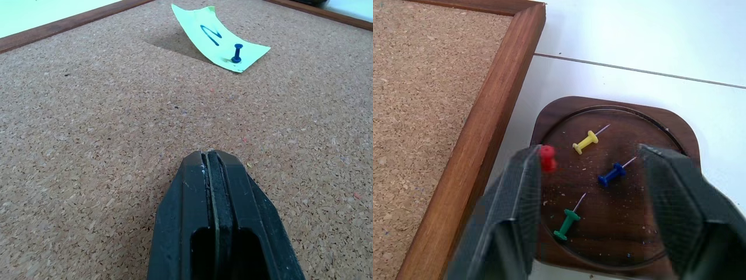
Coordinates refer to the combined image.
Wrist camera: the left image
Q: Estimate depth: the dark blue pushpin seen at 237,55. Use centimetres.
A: ~17.2 cm
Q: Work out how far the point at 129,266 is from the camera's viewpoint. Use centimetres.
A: ~7.9 cm
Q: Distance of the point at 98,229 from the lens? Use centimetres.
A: ~8.6 cm
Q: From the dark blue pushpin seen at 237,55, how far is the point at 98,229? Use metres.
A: ~0.150 m
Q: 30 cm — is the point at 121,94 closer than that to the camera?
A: yes
